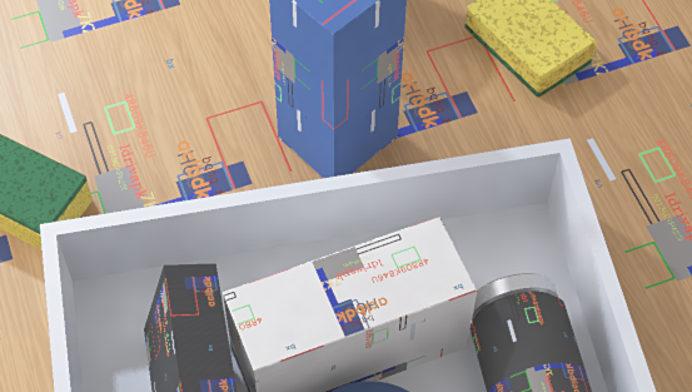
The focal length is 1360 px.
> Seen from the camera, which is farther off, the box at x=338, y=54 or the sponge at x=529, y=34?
sponge
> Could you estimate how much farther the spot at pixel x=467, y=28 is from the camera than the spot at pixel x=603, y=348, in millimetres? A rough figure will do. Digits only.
181
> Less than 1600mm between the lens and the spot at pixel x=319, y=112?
Yes
